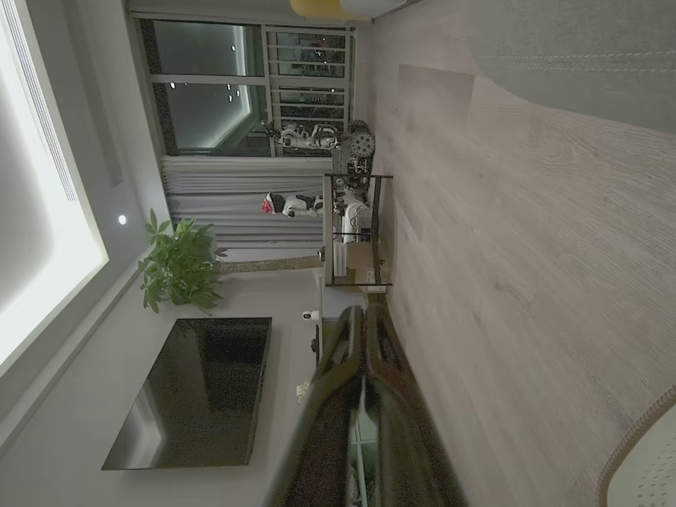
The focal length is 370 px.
Comparing the spot at x=270, y=61 with the spot at x=80, y=335, the object at greater depth is the spot at x=270, y=61.
A straight line from the spot at x=100, y=271 to the spot at x=311, y=290 would be 1.9 metres long.
The spot at x=342, y=251 appears at a camera distance of 2.6 metres.
The actual distance between the spot at x=342, y=251 and the spot at x=80, y=335 is close to 2.1 metres.
The depth of the spot at x=579, y=29 is 0.3 metres.
Given the spot at x=100, y=271 and the spot at x=63, y=352, the farther one from the lens is the spot at x=100, y=271.
